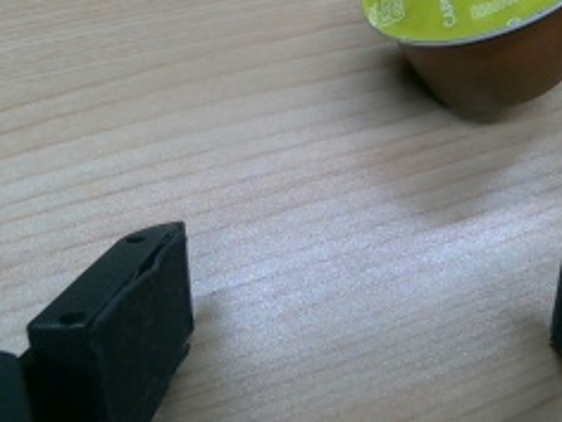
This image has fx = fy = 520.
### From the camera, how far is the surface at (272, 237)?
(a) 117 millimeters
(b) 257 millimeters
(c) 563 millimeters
a

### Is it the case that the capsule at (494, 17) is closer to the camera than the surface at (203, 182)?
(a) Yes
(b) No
a

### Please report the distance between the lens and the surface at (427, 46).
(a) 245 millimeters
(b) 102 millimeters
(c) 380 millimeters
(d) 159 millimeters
b

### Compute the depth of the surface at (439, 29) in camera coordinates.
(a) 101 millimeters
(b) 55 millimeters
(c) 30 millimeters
a

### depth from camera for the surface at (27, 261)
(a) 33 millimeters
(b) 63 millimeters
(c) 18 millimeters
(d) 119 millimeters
d

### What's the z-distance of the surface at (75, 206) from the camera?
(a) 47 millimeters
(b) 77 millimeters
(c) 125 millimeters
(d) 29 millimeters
c

